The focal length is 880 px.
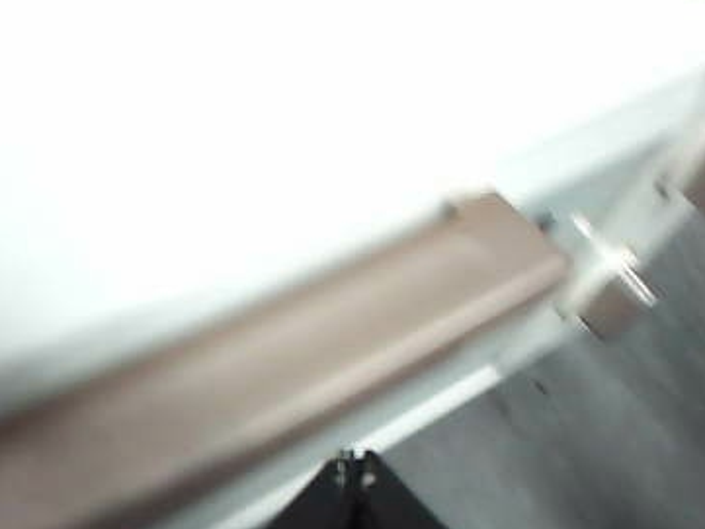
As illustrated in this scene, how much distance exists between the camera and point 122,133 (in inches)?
6.51

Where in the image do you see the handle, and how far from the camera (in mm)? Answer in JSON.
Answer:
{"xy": [204, 399], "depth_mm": 152}

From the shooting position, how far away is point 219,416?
150 mm

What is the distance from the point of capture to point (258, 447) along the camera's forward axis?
5.99 inches

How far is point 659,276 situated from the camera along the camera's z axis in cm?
46.0

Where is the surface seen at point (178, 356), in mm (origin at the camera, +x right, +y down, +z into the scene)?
(-31, 16, 156)

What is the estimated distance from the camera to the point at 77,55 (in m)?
0.174

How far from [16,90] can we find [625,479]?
311mm

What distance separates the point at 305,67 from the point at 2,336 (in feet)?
0.278

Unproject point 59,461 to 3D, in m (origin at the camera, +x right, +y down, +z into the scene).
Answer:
(-0.046, 0.031, 0.140)

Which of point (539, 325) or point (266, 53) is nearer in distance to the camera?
point (266, 53)

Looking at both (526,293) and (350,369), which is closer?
(350,369)

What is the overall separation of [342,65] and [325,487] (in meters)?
0.104

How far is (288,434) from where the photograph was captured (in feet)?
0.511

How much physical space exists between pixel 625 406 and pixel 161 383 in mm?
304

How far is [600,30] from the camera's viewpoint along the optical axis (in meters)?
0.217

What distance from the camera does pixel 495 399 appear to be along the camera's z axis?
15.49 inches

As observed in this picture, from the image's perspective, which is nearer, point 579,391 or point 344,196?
point 344,196
